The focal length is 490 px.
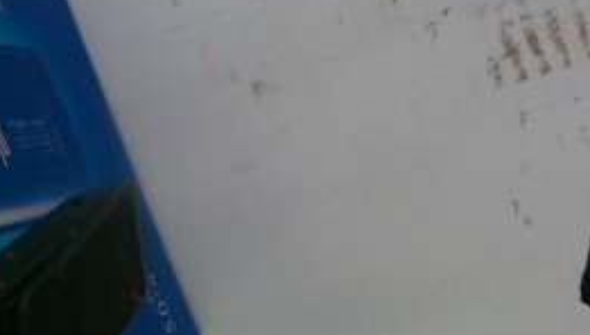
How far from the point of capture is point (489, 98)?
0.24m

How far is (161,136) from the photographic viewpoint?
0.25 meters

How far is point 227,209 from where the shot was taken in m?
0.26

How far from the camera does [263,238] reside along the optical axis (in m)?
0.26

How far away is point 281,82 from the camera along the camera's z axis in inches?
9.63

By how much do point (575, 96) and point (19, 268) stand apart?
24.7 centimetres

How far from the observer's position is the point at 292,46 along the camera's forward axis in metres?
0.24

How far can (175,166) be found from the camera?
25.5 cm

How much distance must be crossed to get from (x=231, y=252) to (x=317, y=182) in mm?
59

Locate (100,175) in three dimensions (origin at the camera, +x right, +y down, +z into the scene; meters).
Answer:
(-0.087, 0.004, 0.222)

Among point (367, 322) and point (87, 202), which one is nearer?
point (87, 202)

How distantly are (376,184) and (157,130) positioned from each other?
0.12 metres

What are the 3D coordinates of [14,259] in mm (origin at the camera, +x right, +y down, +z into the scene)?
(-40, 13, 70)

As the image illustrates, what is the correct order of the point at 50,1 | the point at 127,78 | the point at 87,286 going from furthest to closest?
the point at 127,78
the point at 50,1
the point at 87,286

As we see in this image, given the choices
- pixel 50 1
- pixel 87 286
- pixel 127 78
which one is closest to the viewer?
pixel 87 286

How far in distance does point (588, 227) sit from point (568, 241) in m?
0.01

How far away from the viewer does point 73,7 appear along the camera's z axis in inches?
9.70

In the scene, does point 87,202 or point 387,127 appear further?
point 387,127

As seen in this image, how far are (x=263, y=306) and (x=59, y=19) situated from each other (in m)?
0.17

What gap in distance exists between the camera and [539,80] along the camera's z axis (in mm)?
235

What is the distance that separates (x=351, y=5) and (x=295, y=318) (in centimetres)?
16.4

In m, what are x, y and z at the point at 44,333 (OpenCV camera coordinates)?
(-0.033, 0.022, 0.065)

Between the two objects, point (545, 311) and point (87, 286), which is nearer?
point (87, 286)
